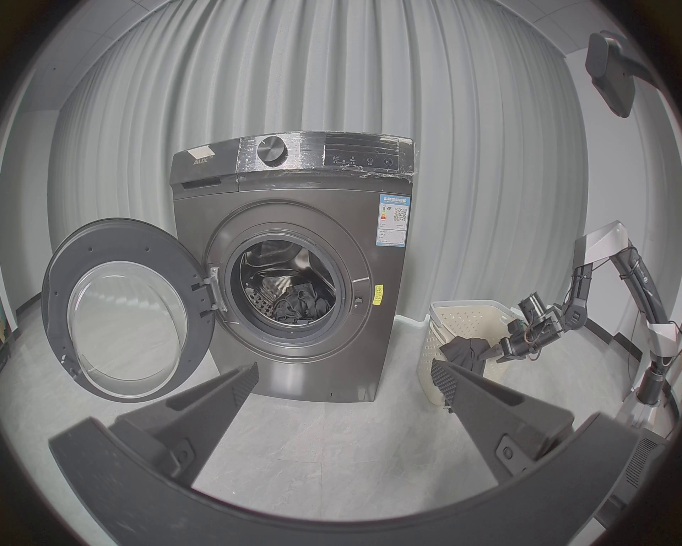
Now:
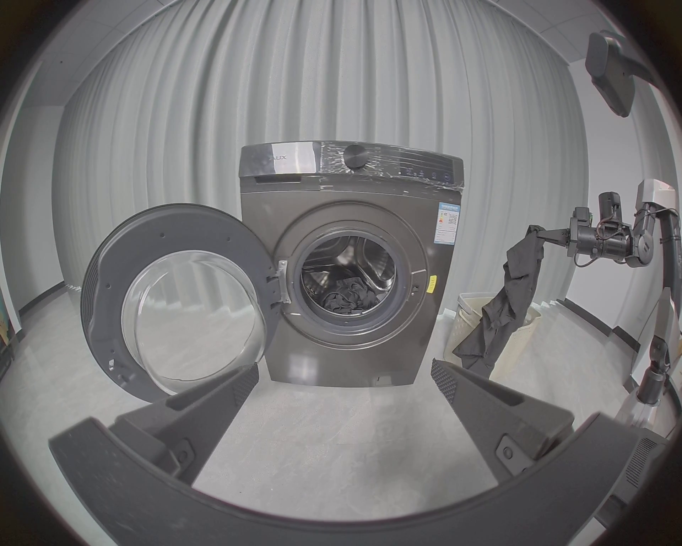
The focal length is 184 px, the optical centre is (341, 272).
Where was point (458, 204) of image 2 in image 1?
[408, 195]
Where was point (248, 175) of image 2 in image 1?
[176, 182]
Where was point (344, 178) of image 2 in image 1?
[261, 175]
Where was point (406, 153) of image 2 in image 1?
[334, 138]
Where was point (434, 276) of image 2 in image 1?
[380, 286]
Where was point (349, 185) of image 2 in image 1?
[269, 182]
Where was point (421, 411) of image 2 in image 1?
[379, 432]
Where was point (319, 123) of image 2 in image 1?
[281, 120]
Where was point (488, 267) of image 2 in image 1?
[474, 271]
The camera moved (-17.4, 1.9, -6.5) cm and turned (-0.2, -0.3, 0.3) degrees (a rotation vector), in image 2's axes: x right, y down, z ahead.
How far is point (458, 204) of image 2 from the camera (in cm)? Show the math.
In image 1: (408, 195)
Lens distortion: too large to triangulate
Estimated depth ~ 43.2 cm
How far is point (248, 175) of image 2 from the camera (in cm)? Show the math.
In image 1: (176, 182)
Lens distortion: too large to triangulate
Estimated depth ~ 39.8 cm
